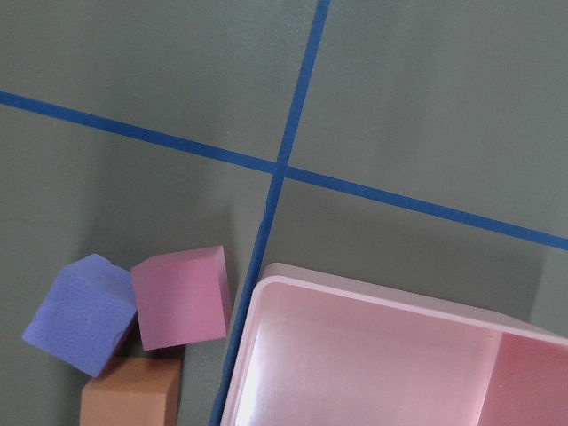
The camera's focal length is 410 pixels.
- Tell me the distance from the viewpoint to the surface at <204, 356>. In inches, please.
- About 13.9 inches.
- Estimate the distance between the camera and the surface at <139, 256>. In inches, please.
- About 13.6 inches.
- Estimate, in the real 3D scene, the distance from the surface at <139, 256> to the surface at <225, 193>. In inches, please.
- About 3.5 inches.
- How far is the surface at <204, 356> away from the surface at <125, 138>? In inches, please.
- About 7.7 inches.
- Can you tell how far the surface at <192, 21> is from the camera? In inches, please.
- About 13.2 inches.
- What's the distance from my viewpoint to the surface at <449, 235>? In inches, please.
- About 14.3 inches.
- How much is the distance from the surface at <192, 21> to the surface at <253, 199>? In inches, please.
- About 6.1 inches.
